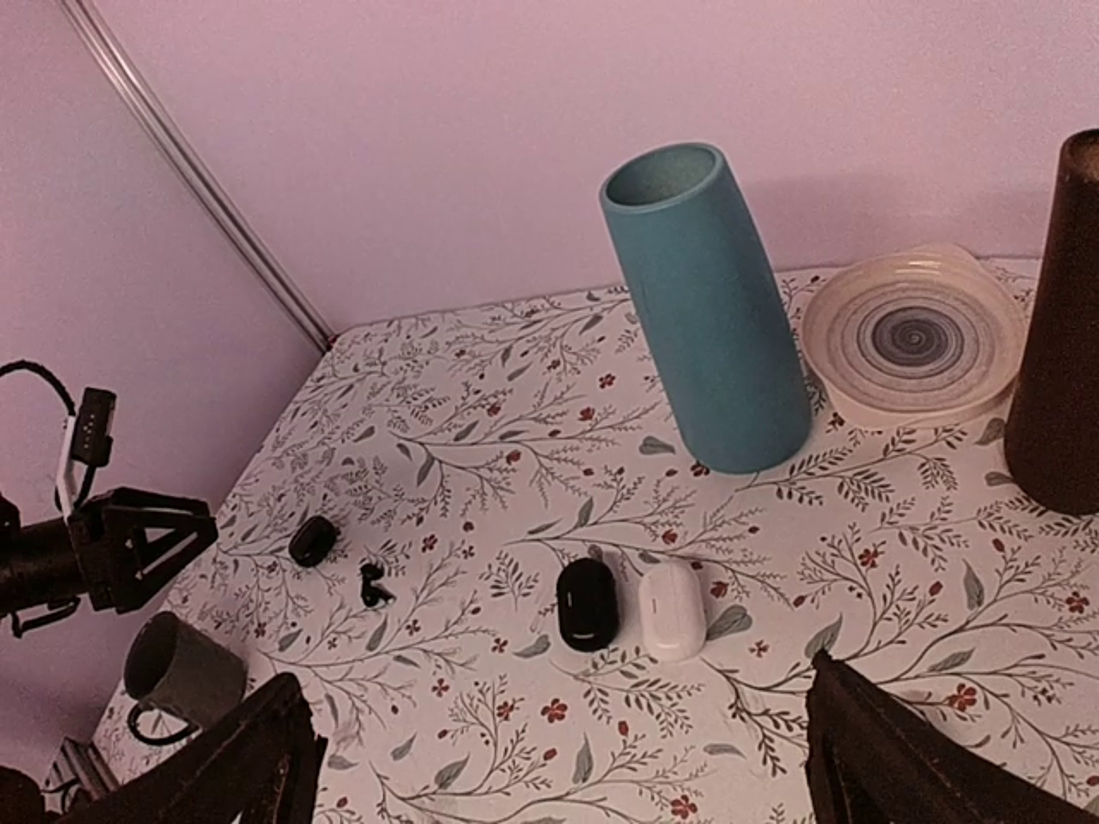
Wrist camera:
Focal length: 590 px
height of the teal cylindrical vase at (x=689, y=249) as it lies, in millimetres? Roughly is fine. 214
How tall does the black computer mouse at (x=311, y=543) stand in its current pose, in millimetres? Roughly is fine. 22
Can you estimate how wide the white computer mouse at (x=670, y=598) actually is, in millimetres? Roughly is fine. 37
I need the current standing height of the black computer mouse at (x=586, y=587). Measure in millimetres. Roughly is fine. 24
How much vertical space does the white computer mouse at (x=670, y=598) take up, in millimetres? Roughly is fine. 24
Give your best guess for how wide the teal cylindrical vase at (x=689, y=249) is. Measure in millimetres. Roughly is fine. 81
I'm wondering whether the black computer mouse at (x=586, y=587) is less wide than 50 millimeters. yep
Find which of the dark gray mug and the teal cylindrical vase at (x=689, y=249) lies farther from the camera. dark gray mug
